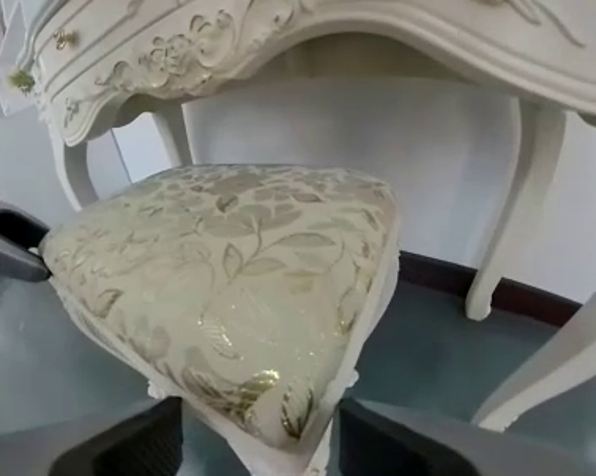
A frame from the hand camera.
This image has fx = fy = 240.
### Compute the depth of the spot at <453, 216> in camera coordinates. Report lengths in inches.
22.3 inches

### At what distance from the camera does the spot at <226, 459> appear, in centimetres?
31.3 centimetres

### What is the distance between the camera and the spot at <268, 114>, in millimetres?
613 millimetres

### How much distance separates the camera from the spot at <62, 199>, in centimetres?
71.9 centimetres

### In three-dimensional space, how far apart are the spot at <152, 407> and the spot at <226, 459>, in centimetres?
44.3 centimetres

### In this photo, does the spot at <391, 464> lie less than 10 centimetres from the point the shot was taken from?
yes

